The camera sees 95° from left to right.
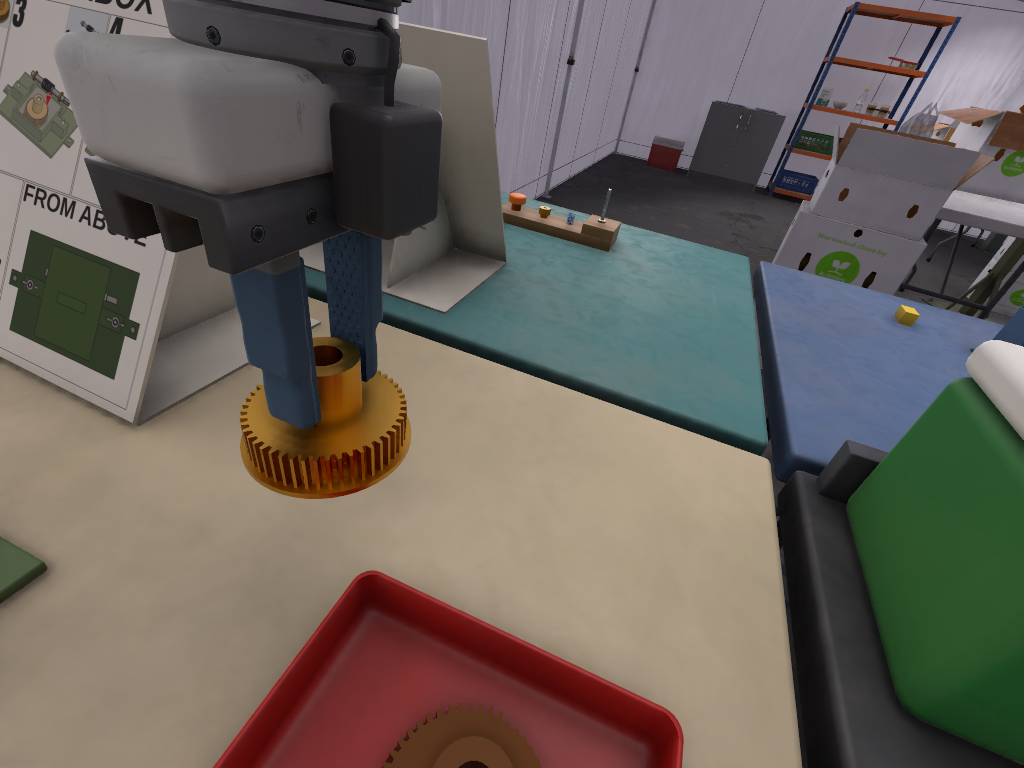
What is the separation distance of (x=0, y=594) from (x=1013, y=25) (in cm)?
759.2

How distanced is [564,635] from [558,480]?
0.12m

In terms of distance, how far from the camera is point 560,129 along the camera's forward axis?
12.037ft

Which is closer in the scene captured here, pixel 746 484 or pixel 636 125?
pixel 746 484

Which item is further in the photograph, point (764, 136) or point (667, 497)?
point (764, 136)

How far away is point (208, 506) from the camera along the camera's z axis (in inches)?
11.88

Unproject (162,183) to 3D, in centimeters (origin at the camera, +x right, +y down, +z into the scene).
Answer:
(-8.8, -5.0, 11.8)

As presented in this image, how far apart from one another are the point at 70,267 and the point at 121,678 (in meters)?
0.30

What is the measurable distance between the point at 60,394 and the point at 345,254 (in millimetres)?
324

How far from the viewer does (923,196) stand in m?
1.60

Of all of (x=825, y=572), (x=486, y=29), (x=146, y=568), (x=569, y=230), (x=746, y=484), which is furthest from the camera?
(x=486, y=29)

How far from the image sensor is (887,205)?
1653mm

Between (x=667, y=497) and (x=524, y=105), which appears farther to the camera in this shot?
(x=524, y=105)

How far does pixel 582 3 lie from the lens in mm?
3201

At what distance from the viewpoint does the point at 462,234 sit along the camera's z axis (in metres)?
0.68

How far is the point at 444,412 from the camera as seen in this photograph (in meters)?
0.41

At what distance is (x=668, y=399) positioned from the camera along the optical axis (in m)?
0.48

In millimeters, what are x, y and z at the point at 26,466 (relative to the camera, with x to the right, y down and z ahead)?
(-313, 53, 305)

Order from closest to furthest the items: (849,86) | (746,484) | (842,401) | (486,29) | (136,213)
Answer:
(136,213), (746,484), (842,401), (486,29), (849,86)

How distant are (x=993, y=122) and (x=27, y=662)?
11.637ft

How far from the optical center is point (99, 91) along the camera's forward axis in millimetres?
110

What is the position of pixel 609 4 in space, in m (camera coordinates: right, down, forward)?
(0.817, -3.180, 3.957)

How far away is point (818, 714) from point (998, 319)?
431.1cm
